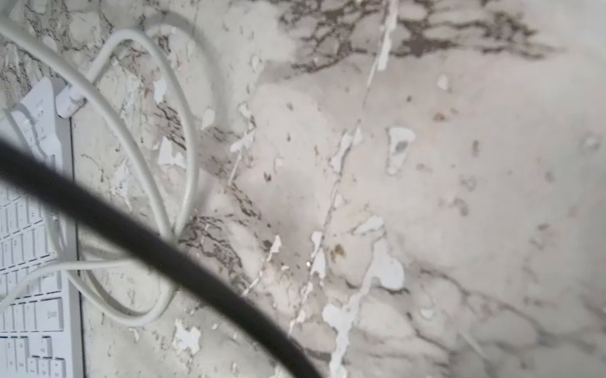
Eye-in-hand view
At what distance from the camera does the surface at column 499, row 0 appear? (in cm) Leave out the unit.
8.3
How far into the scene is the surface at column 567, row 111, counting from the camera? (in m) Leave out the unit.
0.074
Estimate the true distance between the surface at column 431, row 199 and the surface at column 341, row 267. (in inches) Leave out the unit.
1.1
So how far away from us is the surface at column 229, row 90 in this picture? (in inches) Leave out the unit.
5.3
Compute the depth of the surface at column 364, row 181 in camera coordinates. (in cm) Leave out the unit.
10.0
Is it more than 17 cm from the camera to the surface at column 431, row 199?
no
